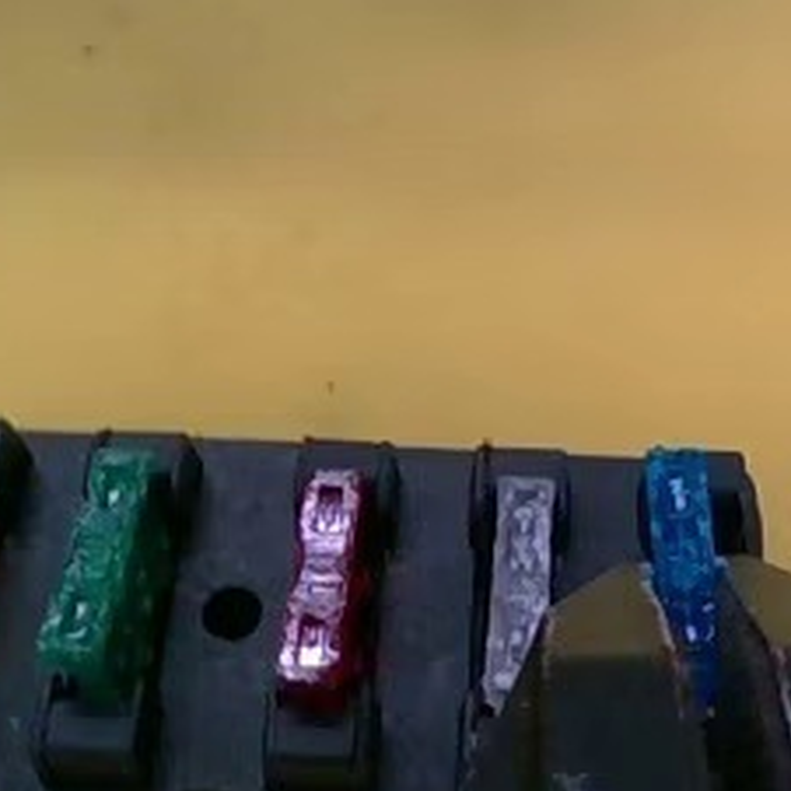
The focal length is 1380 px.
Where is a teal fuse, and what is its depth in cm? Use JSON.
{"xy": [96, 635], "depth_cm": 10.6}
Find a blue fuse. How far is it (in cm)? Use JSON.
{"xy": [680, 509], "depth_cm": 11.4}
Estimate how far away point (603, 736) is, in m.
0.072
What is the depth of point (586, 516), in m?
0.126
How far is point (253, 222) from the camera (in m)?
0.168
